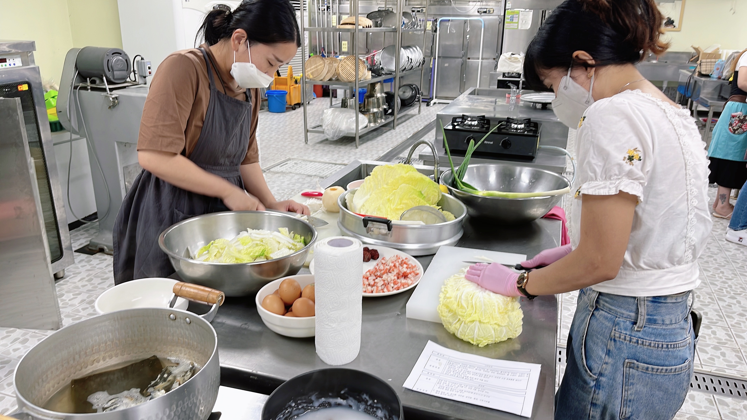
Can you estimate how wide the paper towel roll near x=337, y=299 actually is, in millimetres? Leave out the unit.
76
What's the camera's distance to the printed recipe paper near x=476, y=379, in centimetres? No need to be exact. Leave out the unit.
105
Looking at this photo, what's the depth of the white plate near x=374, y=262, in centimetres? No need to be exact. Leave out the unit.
142
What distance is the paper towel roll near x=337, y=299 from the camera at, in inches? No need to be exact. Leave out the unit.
40
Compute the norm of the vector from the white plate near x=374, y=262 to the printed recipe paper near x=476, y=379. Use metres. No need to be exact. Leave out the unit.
0.44
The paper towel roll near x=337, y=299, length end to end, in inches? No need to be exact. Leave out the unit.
8
